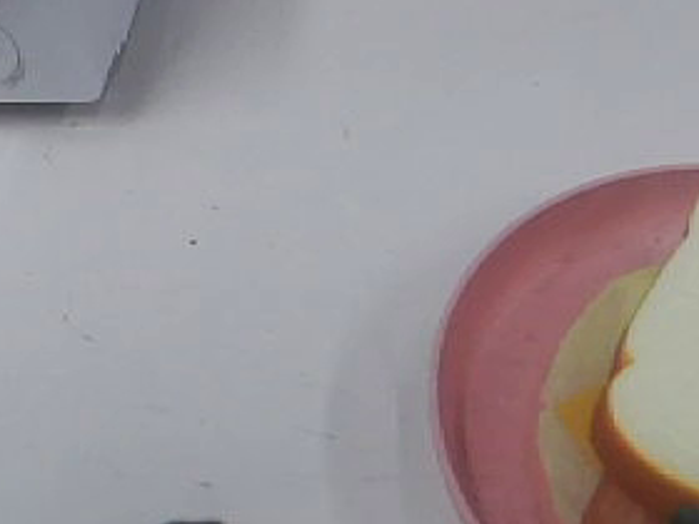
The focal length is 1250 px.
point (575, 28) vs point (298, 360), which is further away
Point (575, 28)
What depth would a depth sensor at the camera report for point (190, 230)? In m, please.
0.505 metres
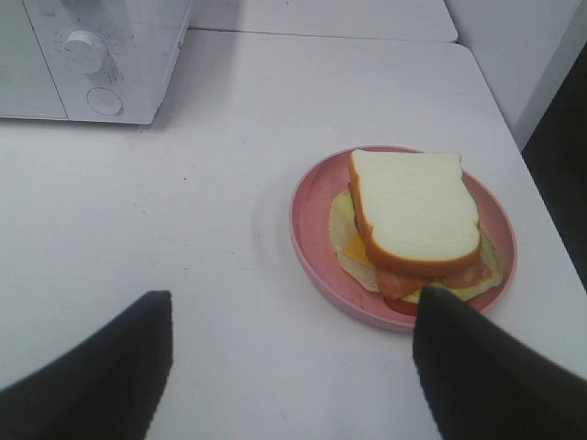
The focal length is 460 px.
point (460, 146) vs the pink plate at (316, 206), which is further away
Point (460, 146)
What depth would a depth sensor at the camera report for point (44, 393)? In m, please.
0.071 metres
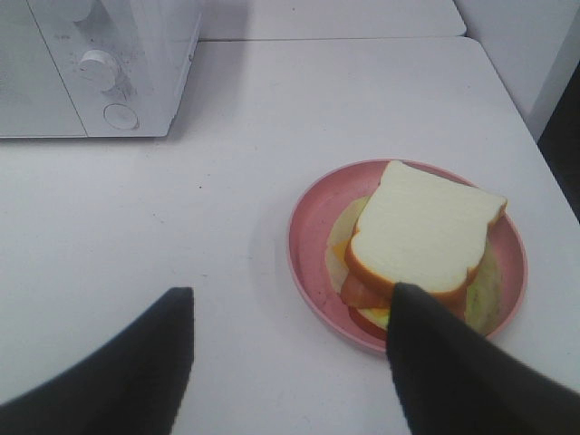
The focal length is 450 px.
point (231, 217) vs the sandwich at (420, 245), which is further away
Point (231, 217)
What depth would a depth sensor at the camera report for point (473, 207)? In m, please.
0.392 metres
